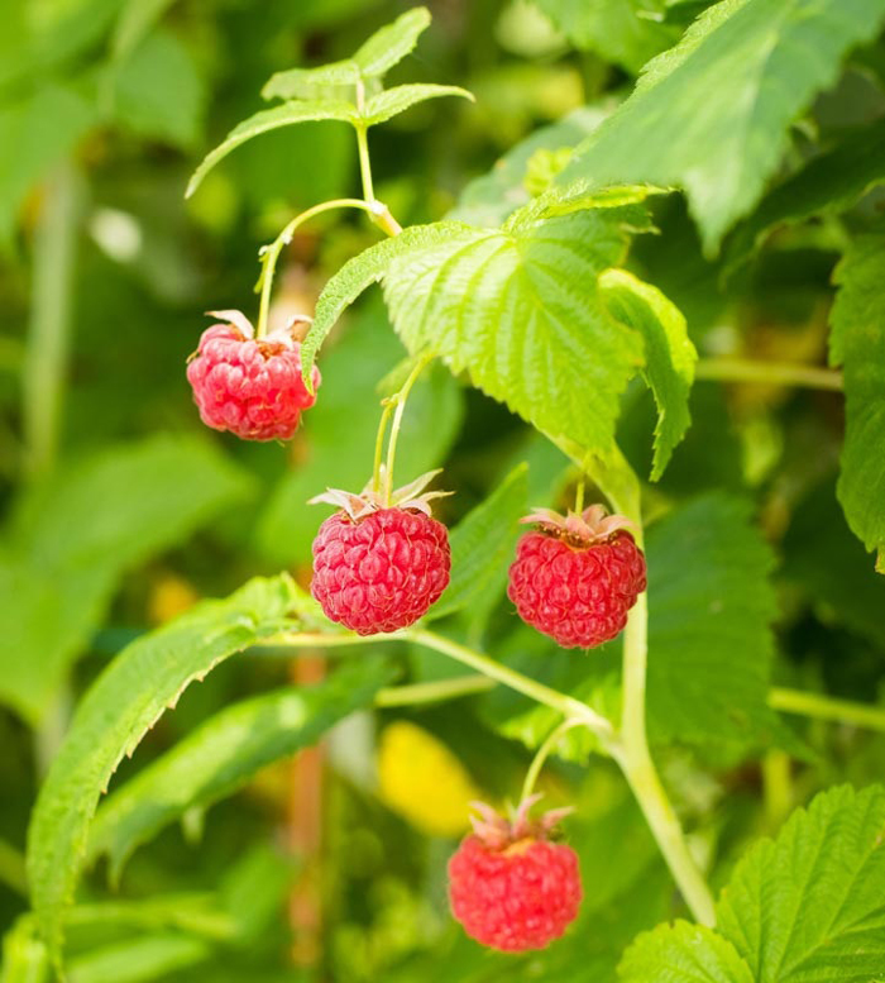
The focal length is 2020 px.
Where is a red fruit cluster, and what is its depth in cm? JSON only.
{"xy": [513, 886], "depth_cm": 29.4}
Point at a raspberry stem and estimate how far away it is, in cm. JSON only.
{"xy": [398, 423], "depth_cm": 27.0}
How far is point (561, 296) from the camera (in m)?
0.25
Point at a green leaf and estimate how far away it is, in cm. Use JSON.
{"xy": [127, 728], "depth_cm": 29.1}
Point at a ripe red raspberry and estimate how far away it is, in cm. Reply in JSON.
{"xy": [379, 561], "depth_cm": 26.2}
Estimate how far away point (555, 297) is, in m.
0.25
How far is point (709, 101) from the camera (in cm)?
21.2
